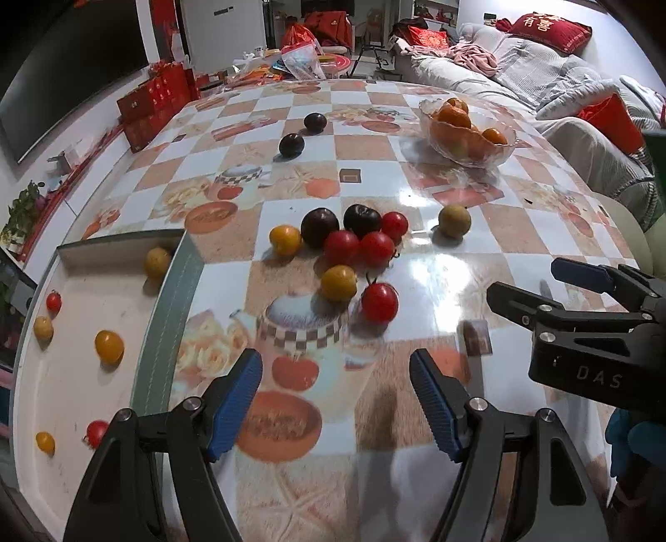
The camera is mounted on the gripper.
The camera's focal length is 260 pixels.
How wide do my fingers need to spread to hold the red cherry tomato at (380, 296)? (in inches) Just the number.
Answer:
0.8
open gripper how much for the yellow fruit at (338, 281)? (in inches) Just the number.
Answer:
0.8
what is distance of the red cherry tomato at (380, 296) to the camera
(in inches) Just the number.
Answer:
5.5
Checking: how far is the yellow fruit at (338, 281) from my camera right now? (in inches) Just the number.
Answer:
5.8
